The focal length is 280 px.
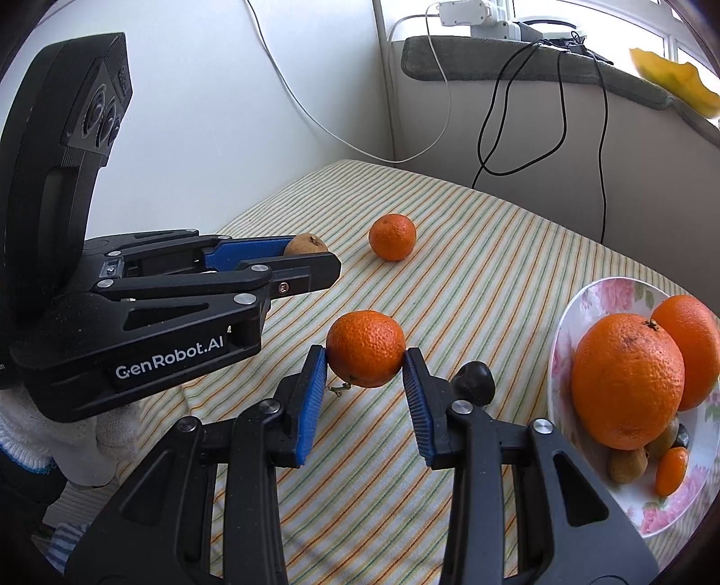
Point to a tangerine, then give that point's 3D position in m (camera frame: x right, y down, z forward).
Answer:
[366, 348], at (0.002, 0.025, 0.109)

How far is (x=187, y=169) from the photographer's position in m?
0.253

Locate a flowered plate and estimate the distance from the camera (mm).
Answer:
(563, 342), 117 mm

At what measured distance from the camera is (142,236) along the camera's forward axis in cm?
11.9

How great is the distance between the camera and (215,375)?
0.166 meters

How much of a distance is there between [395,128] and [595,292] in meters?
0.452

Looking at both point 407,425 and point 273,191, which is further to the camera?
point 273,191

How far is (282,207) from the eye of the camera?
321mm

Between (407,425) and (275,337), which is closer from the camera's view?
(407,425)

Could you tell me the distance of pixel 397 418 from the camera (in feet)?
0.447

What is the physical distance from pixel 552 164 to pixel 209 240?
1.347ft

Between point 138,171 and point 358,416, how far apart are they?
1.030 feet

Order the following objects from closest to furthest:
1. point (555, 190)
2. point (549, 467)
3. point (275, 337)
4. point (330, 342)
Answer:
point (549, 467)
point (330, 342)
point (275, 337)
point (555, 190)

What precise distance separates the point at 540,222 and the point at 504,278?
9.9 centimetres

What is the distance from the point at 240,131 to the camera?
28.1 centimetres

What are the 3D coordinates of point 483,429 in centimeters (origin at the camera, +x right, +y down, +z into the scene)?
(3.4, 4.1, 6.5)

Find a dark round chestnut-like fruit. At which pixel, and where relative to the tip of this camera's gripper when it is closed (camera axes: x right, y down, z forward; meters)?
(474, 384), offset (0.056, 0.014, -0.003)

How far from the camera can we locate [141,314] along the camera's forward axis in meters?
0.056

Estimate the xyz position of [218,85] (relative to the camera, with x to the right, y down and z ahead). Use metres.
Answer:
(-0.165, -0.230, 0.227)

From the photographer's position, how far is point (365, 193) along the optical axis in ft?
1.018
